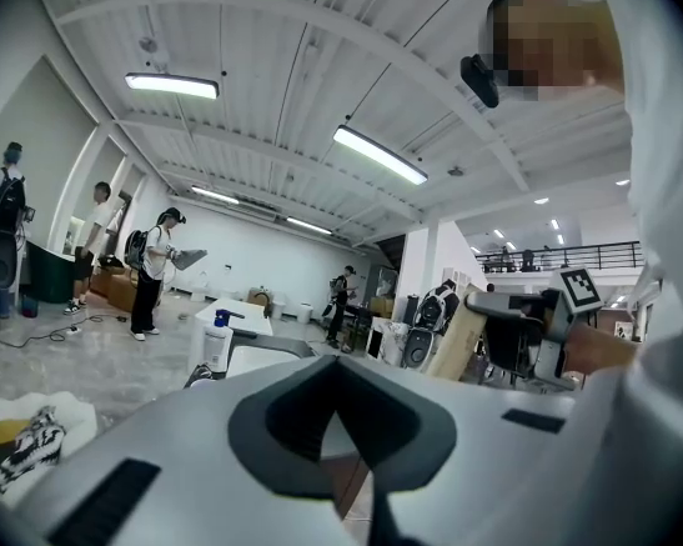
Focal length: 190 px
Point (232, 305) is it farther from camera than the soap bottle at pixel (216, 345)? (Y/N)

Y

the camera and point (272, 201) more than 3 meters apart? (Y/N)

Y

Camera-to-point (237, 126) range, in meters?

Approx. 2.00 meters

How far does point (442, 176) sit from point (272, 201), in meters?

Approx. 3.46 meters

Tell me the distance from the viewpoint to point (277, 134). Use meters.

Approx. 2.12 meters

